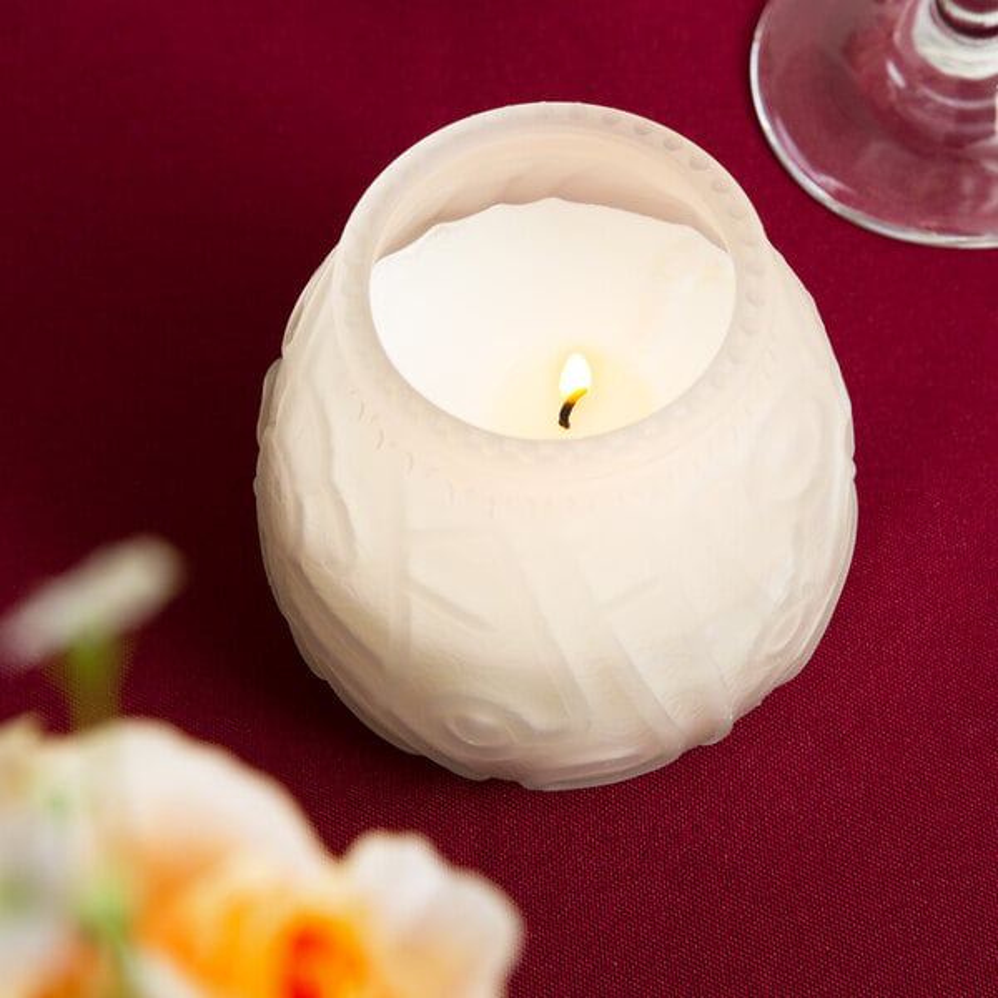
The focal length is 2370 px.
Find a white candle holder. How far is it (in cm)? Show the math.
Location: (556, 528)
Edge pixels: (551, 787), (566, 103)
Apparent span = sqrt((566 - 551)^2 + (787 - 103)^2) = 684 px
Real span: about 10.2 cm
Distance = focal length * real span / apparent span = 2370 * 10.2 / 684 = 35.3 cm
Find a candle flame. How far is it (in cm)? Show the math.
Location: (573, 386)
Edge pixels: (563, 428), (581, 355)
Apparent span = sqrt((581 - 563)^2 + (428 - 355)^2) = 75 px
Real span: about 1.2 cm
Distance = focal length * real span / apparent span = 2370 * 1.2 / 75 = 37.9 cm
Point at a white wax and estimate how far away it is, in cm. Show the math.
Location: (549, 311)
Edge pixels: (376, 321), (732, 305)
Apparent span = sqrt((732 - 376)^2 + (321 - 305)^2) = 356 px
Real span: about 5.9 cm
Distance = focal length * real span / apparent span = 2370 * 5.9 / 356 = 39.3 cm
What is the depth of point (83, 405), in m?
0.443
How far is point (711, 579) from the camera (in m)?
0.350
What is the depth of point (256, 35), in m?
0.478
